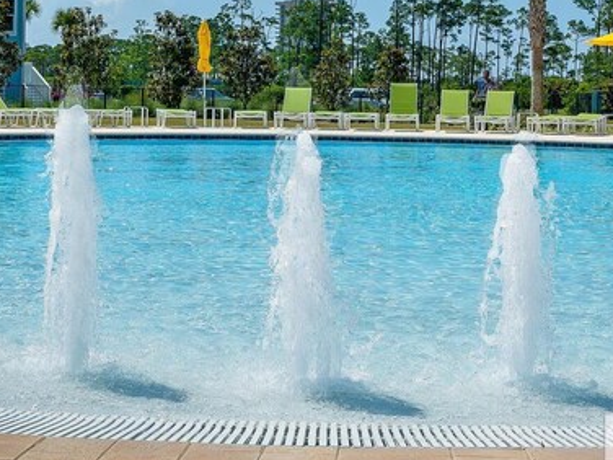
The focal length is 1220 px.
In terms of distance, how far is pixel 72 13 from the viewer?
109 feet

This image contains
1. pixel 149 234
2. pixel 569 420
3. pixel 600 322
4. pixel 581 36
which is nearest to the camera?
pixel 569 420

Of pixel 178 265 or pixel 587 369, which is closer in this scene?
pixel 587 369

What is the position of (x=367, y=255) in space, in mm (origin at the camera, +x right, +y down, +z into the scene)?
(526, 217, 10466)

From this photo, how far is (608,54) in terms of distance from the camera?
5185 centimetres

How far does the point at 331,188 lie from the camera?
16197mm

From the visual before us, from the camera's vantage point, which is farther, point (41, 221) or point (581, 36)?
point (581, 36)

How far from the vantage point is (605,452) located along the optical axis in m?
4.28

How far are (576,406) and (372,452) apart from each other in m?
1.71

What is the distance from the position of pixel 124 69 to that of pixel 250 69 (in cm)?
2658

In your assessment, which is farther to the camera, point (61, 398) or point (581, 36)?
point (581, 36)

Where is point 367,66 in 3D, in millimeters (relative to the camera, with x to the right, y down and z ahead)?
(2979, -7983, 59169)

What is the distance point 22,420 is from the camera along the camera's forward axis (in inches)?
188

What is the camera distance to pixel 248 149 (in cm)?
2332

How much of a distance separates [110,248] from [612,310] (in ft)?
14.7

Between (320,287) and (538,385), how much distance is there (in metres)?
1.18

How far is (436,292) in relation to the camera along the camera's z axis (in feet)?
28.8

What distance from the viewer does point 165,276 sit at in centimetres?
929

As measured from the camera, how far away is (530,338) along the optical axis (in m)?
6.20

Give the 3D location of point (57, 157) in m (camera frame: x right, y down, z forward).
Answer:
(-1.35, -0.39, 6.59)

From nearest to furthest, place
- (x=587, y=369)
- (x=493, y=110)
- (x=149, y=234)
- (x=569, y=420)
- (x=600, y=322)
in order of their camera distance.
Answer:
(x=569, y=420) → (x=587, y=369) → (x=600, y=322) → (x=149, y=234) → (x=493, y=110)

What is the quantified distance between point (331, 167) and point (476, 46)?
4247 centimetres

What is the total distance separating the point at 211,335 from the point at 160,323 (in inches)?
18.1
